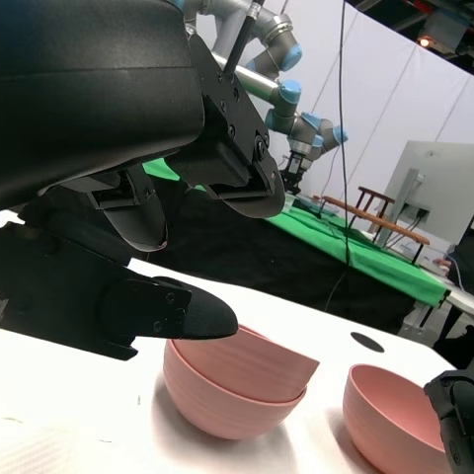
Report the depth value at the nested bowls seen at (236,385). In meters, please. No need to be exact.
Depth: 0.26m.
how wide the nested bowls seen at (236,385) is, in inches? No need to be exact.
Best guess: 4in.
